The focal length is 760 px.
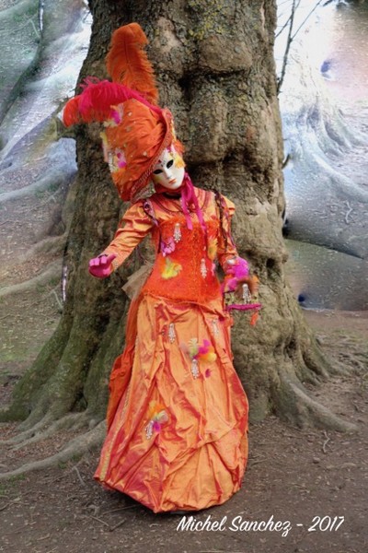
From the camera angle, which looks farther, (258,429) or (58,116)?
(58,116)

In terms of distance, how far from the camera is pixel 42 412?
4.73 metres

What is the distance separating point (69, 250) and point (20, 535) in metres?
2.02

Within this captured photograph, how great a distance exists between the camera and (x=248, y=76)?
4211mm

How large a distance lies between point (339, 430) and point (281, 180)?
5.10 feet

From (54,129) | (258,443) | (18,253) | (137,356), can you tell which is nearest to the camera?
(137,356)

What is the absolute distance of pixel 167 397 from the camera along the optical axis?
330cm

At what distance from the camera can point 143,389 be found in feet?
10.9

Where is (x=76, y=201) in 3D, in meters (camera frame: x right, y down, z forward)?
(-0.68, -0.47, 4.80)

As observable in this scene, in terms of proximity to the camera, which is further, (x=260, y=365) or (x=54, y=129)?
(x=54, y=129)

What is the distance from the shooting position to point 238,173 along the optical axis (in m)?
4.30

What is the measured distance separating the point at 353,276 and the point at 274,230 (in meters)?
3.91

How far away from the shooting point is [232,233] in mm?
4254

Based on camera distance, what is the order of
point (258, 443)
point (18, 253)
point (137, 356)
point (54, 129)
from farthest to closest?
point (54, 129), point (18, 253), point (258, 443), point (137, 356)

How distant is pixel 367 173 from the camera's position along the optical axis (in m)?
9.20

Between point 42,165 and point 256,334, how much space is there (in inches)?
295

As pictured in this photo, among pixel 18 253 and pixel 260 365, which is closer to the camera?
pixel 260 365

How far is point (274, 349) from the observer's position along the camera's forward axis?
4.41 metres

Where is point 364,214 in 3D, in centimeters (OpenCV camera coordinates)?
(206, -71, 865)

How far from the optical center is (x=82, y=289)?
4617 mm

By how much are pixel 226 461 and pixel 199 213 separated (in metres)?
1.10

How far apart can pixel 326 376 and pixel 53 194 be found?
6.33 m

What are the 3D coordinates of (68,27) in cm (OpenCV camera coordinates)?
(-188, -406, 1238)
